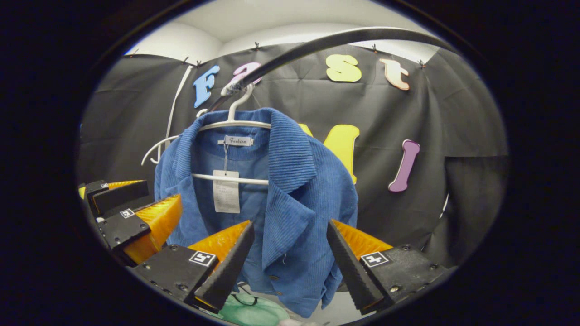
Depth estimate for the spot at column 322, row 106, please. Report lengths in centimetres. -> 62.8 cm
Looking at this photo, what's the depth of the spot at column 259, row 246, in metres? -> 0.231 m
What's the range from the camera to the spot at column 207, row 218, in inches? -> 9.0 in
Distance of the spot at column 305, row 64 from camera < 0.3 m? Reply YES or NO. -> NO
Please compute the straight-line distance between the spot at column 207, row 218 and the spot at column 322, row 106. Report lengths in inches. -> 26.5 in
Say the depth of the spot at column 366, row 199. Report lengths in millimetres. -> 593 mm
